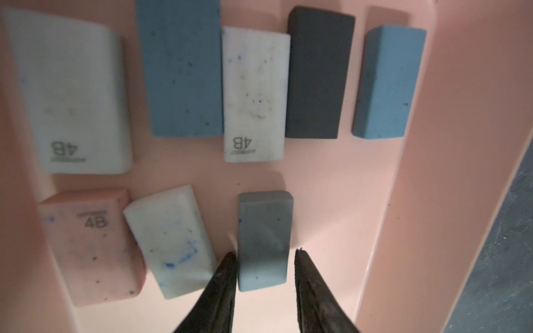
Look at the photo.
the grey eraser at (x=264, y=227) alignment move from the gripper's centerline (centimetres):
left 0.1 and up 2.8
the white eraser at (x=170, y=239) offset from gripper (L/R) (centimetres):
left 3.9
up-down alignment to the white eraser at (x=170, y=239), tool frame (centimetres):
up 2.6
